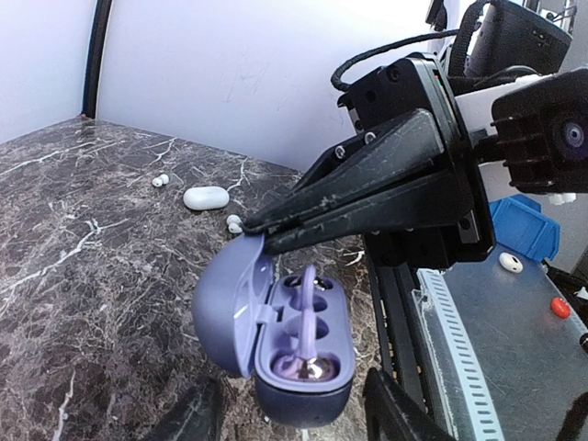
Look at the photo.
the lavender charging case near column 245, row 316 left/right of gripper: left
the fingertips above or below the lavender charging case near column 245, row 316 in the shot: below
